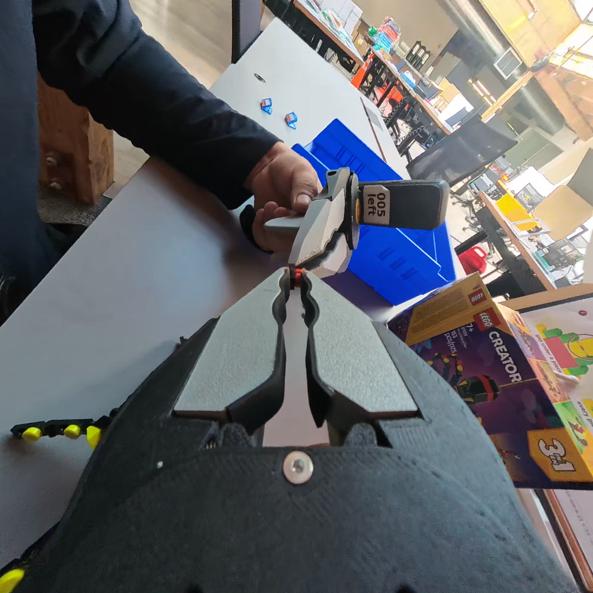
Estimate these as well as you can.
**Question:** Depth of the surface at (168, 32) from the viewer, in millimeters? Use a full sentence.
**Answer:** The picture puts the surface at (168, 32) at a depth of 2274 mm.

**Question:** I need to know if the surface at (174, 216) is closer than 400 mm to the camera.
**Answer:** yes

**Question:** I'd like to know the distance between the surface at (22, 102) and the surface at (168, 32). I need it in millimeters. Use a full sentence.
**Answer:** The estimated distance from the surface at (168, 32) to the surface at (22, 102) is 3259 mm.

